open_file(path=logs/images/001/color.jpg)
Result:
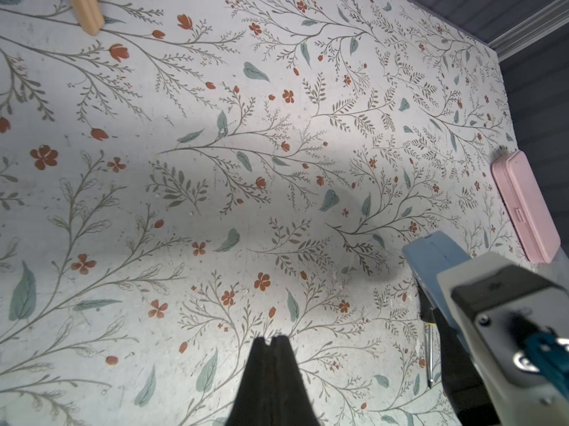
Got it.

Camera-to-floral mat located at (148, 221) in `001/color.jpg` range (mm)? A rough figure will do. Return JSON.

{"answer_mm": 190}

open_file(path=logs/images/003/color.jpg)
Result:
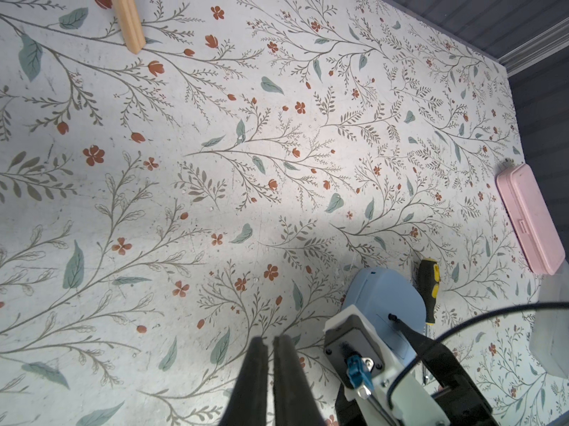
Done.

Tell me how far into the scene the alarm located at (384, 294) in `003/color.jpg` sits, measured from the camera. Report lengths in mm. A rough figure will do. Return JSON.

{"answer_mm": 266}

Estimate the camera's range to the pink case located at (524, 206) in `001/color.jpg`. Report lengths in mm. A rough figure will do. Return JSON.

{"answer_mm": 473}

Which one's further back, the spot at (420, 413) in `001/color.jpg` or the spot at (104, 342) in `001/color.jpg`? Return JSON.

{"answer": "spot at (420, 413) in `001/color.jpg`"}

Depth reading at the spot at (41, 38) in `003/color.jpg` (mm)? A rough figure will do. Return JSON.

{"answer_mm": 194}

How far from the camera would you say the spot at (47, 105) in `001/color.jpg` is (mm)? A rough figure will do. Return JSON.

{"answer_mm": 168}

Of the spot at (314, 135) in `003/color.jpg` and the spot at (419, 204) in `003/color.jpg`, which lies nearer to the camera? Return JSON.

{"answer": "spot at (314, 135) in `003/color.jpg`"}

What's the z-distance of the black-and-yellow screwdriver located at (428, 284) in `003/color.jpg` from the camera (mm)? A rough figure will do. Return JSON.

{"answer_mm": 342}

